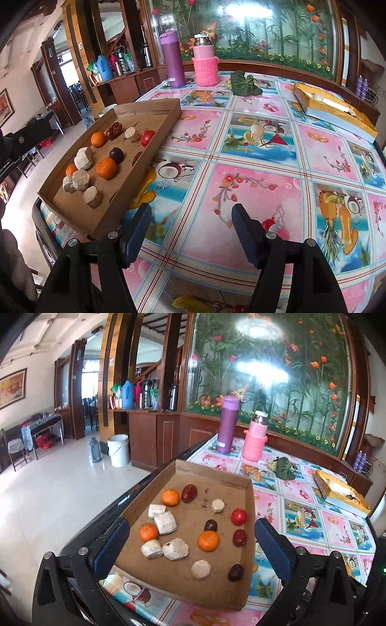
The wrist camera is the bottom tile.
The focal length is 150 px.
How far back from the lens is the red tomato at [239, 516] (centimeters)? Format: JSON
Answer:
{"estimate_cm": 25.6}
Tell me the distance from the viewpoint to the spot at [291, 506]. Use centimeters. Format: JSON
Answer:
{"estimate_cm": 32.1}
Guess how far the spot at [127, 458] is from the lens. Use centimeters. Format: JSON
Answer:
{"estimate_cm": 185.0}
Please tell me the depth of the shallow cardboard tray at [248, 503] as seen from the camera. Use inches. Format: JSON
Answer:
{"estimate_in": 11.7}
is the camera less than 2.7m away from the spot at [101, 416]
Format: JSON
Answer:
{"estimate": true}
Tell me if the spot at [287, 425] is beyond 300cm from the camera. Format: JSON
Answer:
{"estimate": false}
